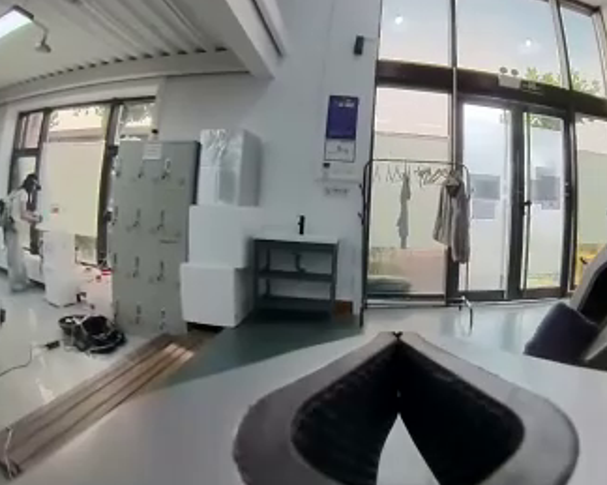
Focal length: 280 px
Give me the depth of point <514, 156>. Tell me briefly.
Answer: Its depth is about 2.39 m.
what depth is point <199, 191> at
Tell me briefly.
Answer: It's about 2.45 m away.
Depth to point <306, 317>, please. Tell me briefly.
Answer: I'd estimate 2.59 m.
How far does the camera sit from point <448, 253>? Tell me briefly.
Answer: 2.63 m from the camera.
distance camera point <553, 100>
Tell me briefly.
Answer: That's 2.14 m.
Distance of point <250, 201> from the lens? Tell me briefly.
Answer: Depth: 2.55 m.
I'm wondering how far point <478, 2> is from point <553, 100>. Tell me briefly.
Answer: Straight line: 1.56 m.
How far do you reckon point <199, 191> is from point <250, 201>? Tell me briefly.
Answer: The distance is about 0.43 m.
